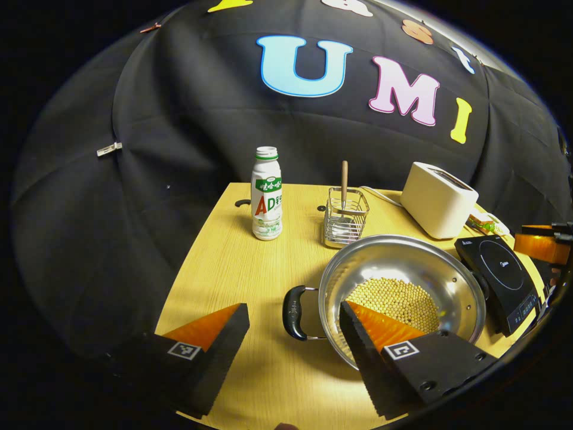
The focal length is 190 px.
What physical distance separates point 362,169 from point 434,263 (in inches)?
21.72

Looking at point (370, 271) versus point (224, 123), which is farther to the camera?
point (224, 123)

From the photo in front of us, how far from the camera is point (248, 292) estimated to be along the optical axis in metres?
0.262

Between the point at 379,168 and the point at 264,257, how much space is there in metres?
0.642

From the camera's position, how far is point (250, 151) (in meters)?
0.606

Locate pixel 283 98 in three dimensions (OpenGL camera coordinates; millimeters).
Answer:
(-17, 424, -513)

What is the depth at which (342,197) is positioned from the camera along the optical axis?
1.266ft

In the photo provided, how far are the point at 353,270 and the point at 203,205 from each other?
59.1cm

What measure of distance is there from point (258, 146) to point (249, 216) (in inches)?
12.12

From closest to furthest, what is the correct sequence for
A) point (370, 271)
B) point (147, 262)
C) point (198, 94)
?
point (370, 271) → point (198, 94) → point (147, 262)

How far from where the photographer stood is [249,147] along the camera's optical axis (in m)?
0.597

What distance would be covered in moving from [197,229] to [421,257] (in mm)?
729

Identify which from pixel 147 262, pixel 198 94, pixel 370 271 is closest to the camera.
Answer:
pixel 370 271

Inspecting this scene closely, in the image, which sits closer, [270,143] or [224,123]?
[224,123]

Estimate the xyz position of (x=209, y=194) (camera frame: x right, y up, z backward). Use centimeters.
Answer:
(-27.9, 8.2, -65.5)

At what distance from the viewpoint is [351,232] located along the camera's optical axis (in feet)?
1.139

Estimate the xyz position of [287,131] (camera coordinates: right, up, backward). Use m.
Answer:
(-0.001, 0.317, -0.594)

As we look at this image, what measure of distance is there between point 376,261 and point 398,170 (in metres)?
0.630

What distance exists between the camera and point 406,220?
18.60 inches

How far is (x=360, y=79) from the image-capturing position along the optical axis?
47.3 centimetres

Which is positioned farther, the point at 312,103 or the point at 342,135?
the point at 342,135

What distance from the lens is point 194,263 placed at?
0.298m

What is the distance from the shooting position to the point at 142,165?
1.625 ft
